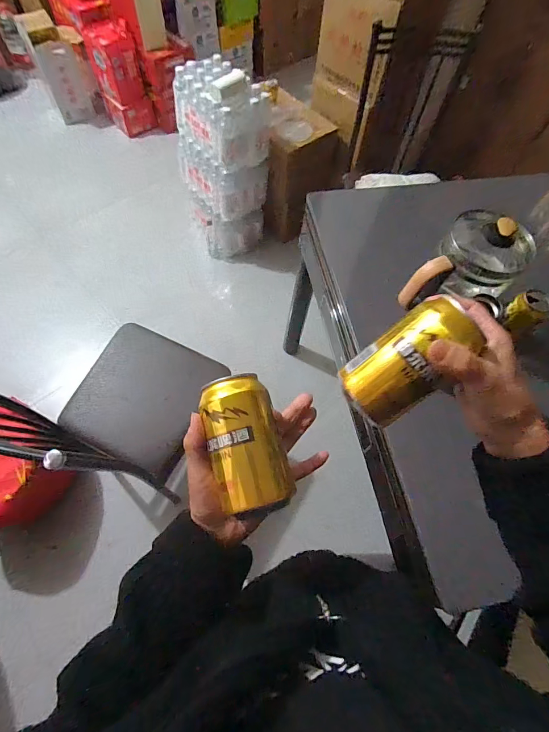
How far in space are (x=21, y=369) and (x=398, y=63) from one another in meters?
2.00

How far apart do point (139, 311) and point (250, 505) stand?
1939 mm

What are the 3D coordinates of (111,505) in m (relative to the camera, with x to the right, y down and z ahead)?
(-0.590, 0.506, 1.302)

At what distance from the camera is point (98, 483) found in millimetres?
1293

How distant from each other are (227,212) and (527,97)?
1.43 meters

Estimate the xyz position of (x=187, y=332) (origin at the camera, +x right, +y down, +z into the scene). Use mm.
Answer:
(-508, -197, 2093)

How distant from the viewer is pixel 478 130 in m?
1.84

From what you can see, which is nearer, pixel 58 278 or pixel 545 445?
pixel 545 445

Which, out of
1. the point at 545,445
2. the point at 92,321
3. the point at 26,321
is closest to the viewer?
the point at 545,445

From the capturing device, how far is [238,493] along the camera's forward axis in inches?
11.68

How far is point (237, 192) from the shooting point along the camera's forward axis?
154.9 centimetres

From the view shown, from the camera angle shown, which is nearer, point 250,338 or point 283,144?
point 283,144

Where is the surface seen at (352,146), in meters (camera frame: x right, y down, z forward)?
(0.328, -0.927, 1.520)

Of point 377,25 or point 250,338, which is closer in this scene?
point 377,25

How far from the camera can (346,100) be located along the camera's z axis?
1.52 meters

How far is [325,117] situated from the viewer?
5.241 ft

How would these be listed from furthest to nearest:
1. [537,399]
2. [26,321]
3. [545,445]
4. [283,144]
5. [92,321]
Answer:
[92,321] > [26,321] > [283,144] > [537,399] > [545,445]

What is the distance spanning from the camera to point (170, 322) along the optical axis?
2.07m

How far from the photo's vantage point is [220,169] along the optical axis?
1484 millimetres

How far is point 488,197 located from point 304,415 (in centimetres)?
126.3

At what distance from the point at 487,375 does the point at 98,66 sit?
8.850 feet

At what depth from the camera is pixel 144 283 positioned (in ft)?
6.86

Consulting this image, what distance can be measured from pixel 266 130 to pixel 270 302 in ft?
2.69
